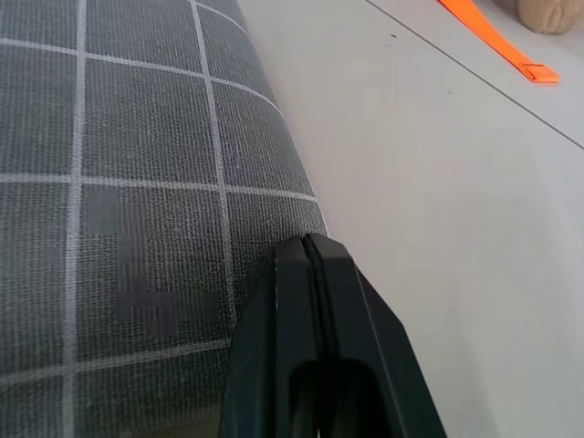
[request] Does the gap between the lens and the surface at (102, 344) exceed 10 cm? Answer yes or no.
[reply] no
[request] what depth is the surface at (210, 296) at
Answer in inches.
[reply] 3.2 in
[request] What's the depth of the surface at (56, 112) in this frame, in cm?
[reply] 8.6 cm
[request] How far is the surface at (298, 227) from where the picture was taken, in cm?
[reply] 9.8 cm
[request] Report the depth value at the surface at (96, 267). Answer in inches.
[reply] 2.9 in
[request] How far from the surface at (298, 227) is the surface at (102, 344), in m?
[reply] 0.053 m
